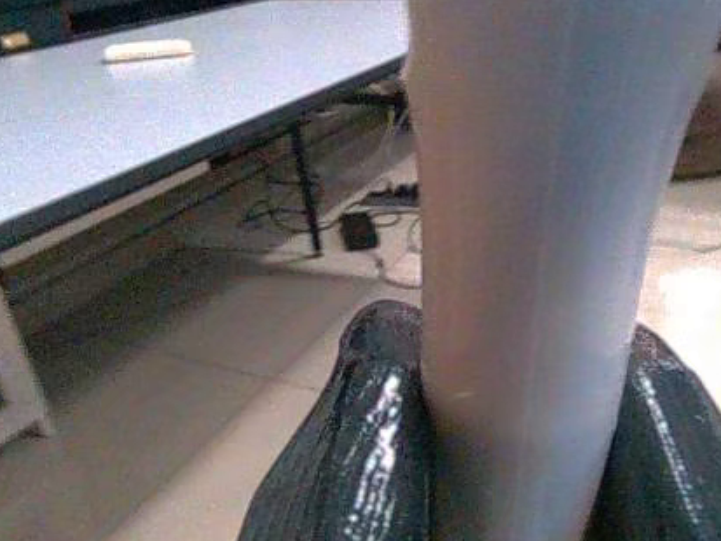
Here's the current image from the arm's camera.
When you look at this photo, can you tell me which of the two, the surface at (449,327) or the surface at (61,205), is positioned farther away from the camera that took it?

surface at (61,205)

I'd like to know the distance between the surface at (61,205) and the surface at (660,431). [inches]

22.0

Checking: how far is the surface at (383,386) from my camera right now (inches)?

2.9

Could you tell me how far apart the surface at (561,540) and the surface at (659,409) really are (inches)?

0.7

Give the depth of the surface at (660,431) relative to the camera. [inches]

2.7

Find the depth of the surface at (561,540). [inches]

2.9

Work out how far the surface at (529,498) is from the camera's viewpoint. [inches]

2.7

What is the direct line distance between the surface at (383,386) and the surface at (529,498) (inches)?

0.7

